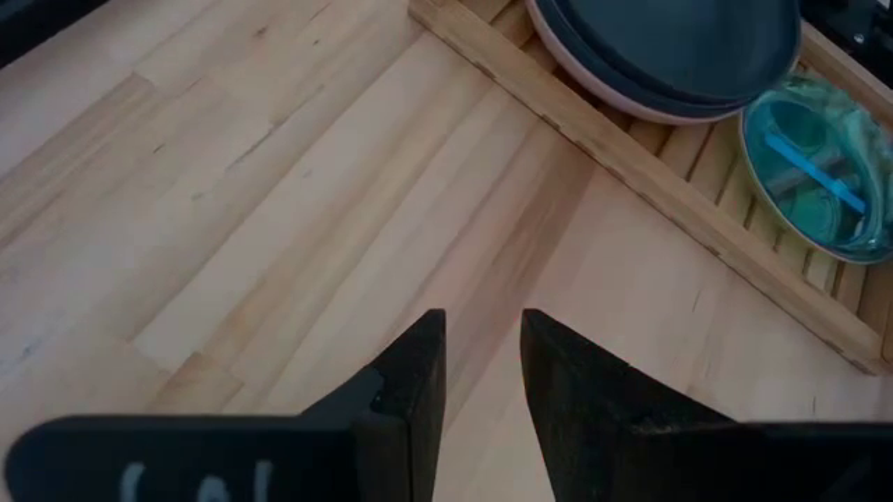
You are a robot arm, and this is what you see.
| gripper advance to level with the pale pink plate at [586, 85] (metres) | 0.21 |
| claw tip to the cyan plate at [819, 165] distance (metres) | 0.38 |
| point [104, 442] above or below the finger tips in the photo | below |
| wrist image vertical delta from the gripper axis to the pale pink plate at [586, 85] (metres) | 0.06 up |
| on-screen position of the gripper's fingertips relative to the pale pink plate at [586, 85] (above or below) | below |
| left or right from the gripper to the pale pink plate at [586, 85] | right |
